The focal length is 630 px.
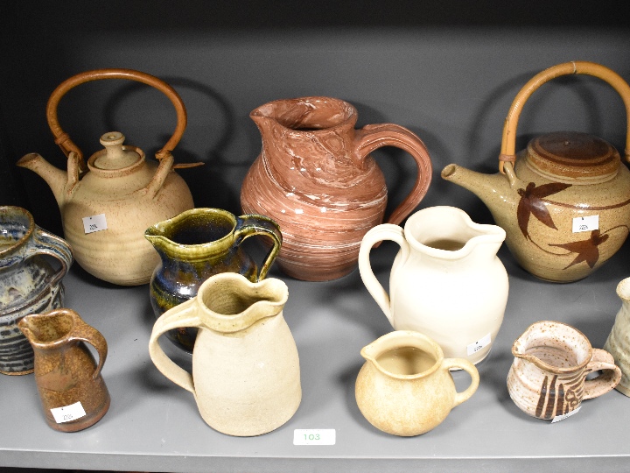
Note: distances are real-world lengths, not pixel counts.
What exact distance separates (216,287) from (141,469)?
28 cm

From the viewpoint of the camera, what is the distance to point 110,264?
1.08 meters

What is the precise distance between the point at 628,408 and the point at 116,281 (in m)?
0.85

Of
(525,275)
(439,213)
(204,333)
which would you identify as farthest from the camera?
(525,275)

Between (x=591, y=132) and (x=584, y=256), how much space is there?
0.95ft

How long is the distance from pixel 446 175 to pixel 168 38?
21.6 inches

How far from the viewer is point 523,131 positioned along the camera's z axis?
46.8 inches

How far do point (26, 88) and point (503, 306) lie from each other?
37.2 inches

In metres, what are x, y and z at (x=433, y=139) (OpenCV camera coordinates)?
(0.23, -0.19, 1.21)

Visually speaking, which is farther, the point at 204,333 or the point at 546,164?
the point at 546,164

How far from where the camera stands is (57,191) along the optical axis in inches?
43.1

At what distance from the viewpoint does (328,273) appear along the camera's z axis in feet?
3.72

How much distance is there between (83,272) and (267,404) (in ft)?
1.78

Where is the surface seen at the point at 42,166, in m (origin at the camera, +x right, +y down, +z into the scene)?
(-0.47, -0.12, 1.09)

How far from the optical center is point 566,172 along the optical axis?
98 centimetres

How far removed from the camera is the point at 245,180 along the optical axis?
1099mm

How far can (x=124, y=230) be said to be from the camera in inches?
41.4

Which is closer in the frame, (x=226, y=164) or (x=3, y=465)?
(x=3, y=465)

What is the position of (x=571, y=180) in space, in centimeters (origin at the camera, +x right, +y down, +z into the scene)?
(41, -9, 98)

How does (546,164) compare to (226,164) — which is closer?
(546,164)

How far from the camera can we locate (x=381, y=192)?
1.07 meters

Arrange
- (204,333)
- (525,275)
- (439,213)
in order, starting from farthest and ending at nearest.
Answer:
(525,275)
(439,213)
(204,333)

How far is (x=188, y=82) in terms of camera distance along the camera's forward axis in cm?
117
